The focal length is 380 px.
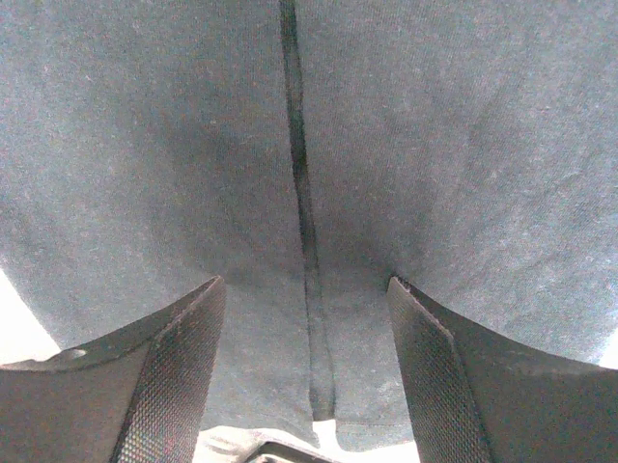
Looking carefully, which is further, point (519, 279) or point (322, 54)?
point (519, 279)

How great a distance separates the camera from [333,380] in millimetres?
201

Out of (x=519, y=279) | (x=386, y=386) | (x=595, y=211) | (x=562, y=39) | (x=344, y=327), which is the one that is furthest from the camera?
(x=386, y=386)

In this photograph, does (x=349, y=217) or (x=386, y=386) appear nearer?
(x=349, y=217)

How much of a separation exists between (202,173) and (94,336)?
120mm

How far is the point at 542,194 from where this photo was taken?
11.9 cm

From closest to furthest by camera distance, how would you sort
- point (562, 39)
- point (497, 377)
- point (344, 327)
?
point (497, 377) < point (562, 39) < point (344, 327)

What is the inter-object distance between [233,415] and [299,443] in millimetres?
55

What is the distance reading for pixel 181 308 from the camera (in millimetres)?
109

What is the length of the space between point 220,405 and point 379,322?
122mm

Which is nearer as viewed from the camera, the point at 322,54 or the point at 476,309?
the point at 322,54

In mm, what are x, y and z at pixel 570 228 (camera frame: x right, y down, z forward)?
(87, -3, 126)

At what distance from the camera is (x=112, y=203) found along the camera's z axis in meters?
0.143

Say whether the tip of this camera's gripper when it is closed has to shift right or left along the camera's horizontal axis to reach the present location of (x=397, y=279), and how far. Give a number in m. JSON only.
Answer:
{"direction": "right", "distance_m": 0.034}

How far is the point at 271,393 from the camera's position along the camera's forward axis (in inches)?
8.47

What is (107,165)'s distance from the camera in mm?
132

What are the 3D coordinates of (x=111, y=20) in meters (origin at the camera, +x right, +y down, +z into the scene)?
(-0.053, -0.058, 0.101)

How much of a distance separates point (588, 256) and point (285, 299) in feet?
0.378

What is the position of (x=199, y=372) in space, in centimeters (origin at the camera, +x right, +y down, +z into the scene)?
(-3.4, 4.2, 11.6)

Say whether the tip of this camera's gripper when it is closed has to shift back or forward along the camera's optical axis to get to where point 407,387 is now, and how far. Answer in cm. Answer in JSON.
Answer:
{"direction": "back", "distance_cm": 2.6}

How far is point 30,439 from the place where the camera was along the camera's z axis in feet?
0.171

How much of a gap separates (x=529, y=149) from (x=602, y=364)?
11.4 centimetres

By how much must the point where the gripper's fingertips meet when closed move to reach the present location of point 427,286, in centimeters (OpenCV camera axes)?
(4.8, 0.1, 0.1)

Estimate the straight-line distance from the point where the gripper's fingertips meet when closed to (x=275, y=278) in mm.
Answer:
15

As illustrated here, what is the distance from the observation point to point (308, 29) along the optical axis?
97 mm

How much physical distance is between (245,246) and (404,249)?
0.060m

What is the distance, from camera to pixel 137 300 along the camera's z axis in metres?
0.176
